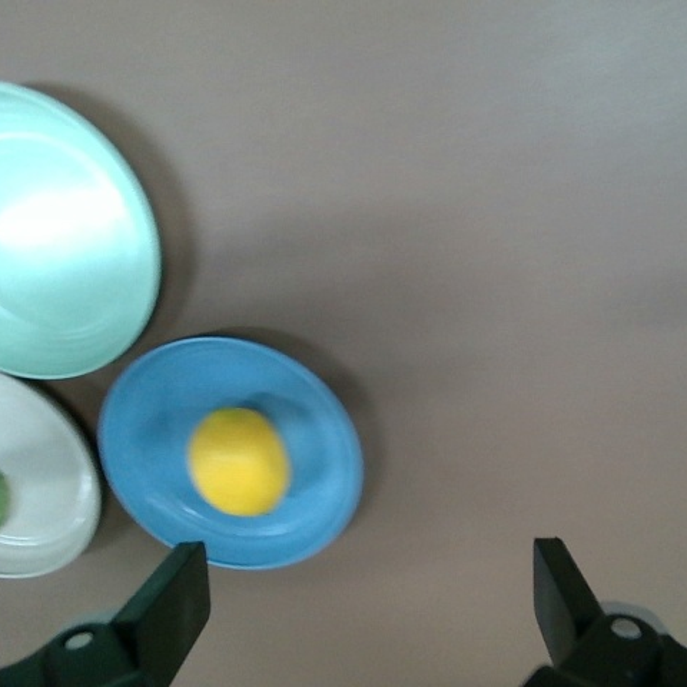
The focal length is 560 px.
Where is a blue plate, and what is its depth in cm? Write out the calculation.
Position in the image: (142, 430)
Endpoints: (106, 399), (357, 504)
Span in pixels = sqrt((357 - 106)^2 + (504 - 399)^2) = 272 px
Actual span ≈ 20.3 cm
Distance from the camera = focal length * actual span / span in pixels = 560 * 20.3 / 272 = 41.8 cm
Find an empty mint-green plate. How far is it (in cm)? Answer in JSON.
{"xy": [42, 229], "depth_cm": 38.4}
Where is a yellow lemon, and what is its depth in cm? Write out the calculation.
Position in the image: (238, 460)
Endpoints: (239, 408), (239, 515)
Span in pixels = 515 - 408 = 107 px
Actual span ≈ 7.4 cm
Distance from the camera = focal length * actual span / span in pixels = 560 * 7.4 / 107 = 38.7 cm
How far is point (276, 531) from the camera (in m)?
0.447
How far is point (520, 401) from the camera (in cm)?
40.2
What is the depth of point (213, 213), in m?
0.376
